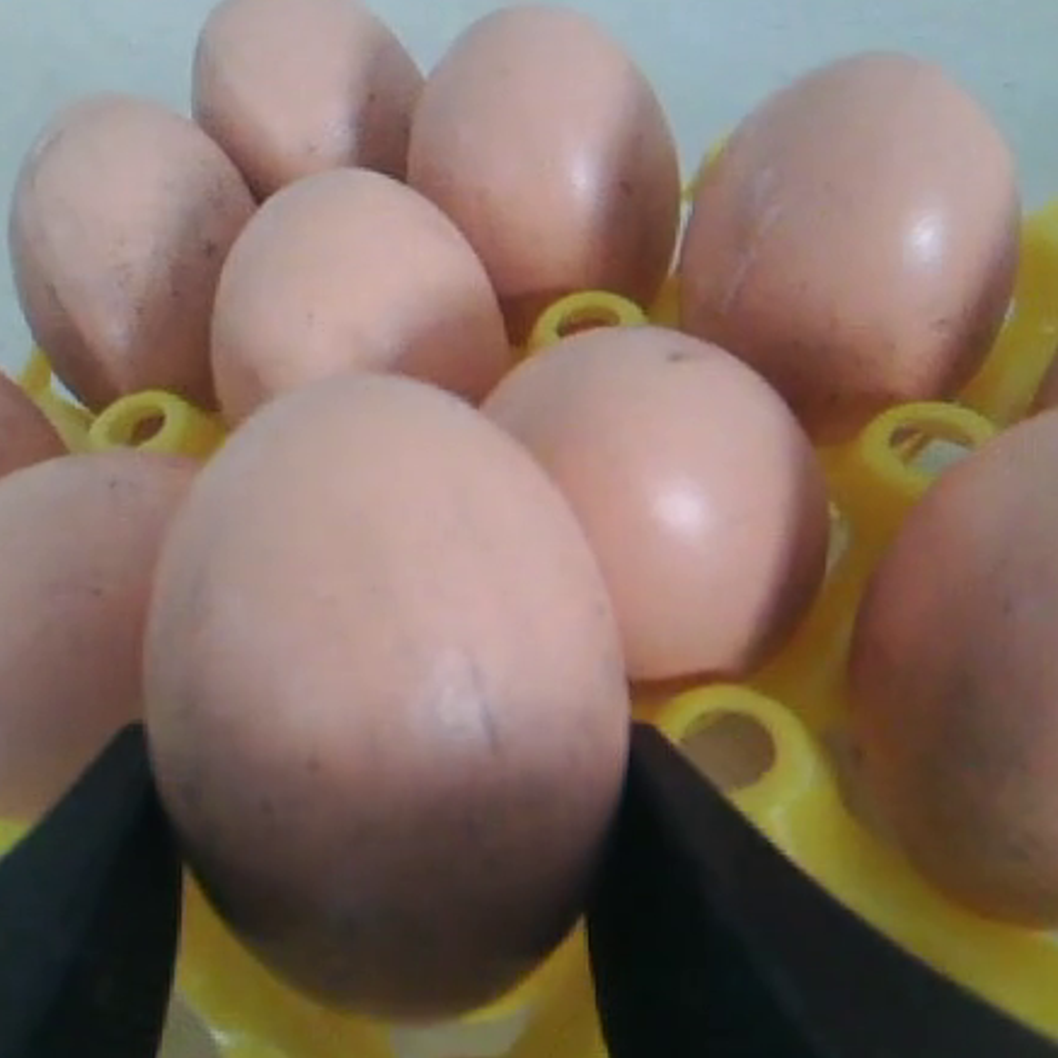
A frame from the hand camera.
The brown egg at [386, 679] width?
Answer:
Looks like 4.1 centimetres.
